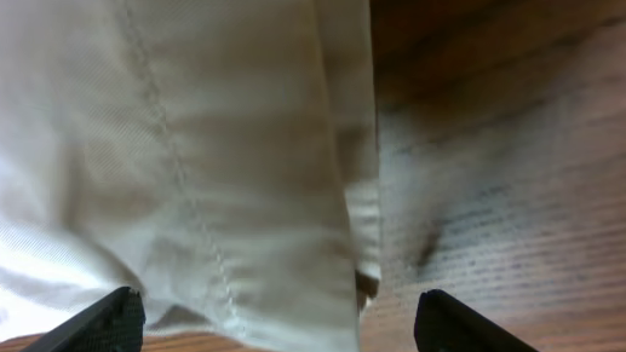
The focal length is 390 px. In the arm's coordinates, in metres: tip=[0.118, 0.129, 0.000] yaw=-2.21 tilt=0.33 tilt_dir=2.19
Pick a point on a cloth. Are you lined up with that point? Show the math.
Cloth: at (135, 138)
Where the gripper would land: (284, 259)
Gap right in the picture: about -0.025 m
Gap up in the picture: about 0.047 m
Picture right, in the arm's axes = (cos(yaw), sin(yaw)) = (cos(-2.21), sin(-2.21)) = (-0.597, -0.803)
Picture up, in the arm's axes = (-sin(yaw), cos(yaw)) = (0.803, -0.597)
Move = gap right * picture right + gap up * picture up = -0.025 * (-0.597, -0.803) + 0.047 * (0.803, -0.597) = (0.053, -0.008) m
New position = tip + move = (0.118, 0.129) + (0.053, -0.008) = (0.171, 0.121) m
Distance to move = sqrt(0.053^2 + (-0.008)^2) = 0.054 m
Lined up (within 0.02 m)? 0.054 >= 0.02, so no
